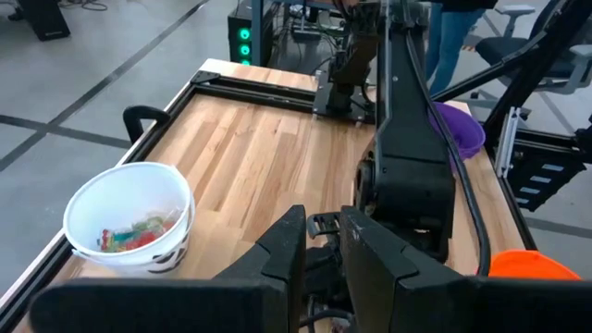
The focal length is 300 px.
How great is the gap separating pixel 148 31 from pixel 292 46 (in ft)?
4.923

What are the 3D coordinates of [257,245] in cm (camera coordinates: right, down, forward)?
(-1.0, 1.9, 7.3)

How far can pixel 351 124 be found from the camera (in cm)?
73.4

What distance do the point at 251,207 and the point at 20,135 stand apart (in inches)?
82.68

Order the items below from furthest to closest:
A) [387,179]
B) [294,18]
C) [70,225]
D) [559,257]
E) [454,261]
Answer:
[294,18], [559,257], [454,261], [70,225], [387,179]

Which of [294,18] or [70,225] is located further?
[294,18]

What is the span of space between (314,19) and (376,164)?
2.660 m

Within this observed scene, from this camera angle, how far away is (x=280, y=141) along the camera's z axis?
66.3 cm

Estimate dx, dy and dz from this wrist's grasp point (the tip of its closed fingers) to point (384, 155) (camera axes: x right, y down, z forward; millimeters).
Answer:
(63, -30, 144)

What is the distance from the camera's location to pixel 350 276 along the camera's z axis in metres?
0.088

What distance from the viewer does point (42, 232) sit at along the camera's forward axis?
1.391 metres

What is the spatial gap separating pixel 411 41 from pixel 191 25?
3.422 metres

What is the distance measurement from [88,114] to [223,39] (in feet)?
4.999

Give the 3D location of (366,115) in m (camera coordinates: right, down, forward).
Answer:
(0.166, -0.129, 0.721)

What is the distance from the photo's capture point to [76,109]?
2.046m

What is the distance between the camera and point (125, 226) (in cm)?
43.5

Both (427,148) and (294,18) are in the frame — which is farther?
(294,18)

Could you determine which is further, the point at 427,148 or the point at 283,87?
the point at 283,87

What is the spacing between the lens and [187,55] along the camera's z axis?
270.8 centimetres

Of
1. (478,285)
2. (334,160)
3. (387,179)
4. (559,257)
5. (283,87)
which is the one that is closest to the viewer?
(478,285)

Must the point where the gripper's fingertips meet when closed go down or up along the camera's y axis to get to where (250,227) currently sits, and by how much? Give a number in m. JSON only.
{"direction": "down", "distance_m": 0.079}

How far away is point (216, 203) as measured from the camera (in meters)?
0.535

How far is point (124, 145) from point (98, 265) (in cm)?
162.9

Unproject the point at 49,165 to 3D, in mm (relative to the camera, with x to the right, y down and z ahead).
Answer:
(-1412, -21, 1683)

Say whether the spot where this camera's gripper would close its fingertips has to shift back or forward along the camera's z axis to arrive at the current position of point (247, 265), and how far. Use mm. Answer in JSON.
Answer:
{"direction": "back", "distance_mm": 46}

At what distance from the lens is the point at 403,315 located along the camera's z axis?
56mm

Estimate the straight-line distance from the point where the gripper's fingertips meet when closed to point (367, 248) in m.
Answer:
0.037
